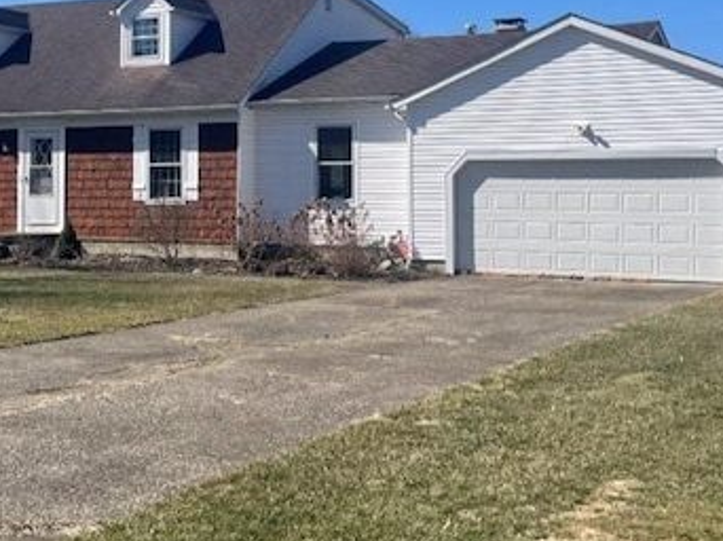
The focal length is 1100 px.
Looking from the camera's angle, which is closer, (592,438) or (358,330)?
(592,438)

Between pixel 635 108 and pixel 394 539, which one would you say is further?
pixel 635 108

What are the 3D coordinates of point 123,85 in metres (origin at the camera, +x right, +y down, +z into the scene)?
(-5.13, -3.99, 23.20)

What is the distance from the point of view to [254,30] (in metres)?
23.7

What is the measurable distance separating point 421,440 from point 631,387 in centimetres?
251

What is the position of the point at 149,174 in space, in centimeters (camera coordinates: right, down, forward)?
(-445, -201, 2267)

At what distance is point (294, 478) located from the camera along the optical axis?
583 cm

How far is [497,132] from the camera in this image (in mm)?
19291

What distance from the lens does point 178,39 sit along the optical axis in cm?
2381

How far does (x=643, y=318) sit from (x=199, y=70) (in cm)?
1272

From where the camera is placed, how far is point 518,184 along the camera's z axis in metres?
19.4

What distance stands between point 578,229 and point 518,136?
73.5 inches

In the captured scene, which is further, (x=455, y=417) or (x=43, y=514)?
(x=455, y=417)

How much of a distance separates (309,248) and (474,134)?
392 centimetres

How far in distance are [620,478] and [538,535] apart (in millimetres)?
1139

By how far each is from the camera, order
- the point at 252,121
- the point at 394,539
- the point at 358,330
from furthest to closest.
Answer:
the point at 252,121
the point at 358,330
the point at 394,539

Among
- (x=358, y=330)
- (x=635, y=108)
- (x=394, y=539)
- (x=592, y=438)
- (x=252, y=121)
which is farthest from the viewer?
(x=252, y=121)

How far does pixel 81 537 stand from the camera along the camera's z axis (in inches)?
190

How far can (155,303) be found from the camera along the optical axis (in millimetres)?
14426

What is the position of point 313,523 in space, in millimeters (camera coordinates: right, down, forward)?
(-221, 1140, 5094)

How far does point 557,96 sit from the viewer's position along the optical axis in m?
18.8

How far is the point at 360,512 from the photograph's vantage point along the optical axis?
17.3ft

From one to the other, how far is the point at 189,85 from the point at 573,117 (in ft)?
26.8
